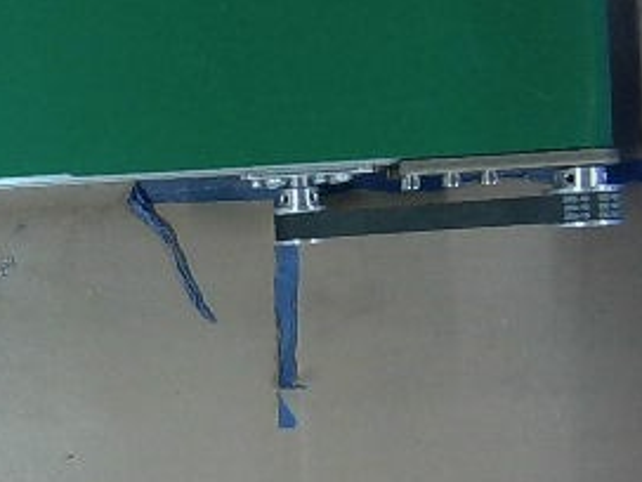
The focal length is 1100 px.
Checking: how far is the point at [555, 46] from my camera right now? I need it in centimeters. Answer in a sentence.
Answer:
The camera is separated from the point at [555, 46] by 40.4 cm.
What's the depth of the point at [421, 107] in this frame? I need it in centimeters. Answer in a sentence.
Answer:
As far as I can tell, the point at [421, 107] is 39.7 cm from the camera.
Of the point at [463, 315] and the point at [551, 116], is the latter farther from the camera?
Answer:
no
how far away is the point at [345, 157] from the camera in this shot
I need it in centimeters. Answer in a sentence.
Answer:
Along the camera's viewing axis, the point at [345, 157] is 39.1 cm out.
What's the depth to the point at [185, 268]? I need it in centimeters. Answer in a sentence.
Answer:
From the lens, the point at [185, 268] is about 45.7 cm away.
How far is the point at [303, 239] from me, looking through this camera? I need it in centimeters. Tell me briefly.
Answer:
The point at [303, 239] is at a depth of 41.9 cm.
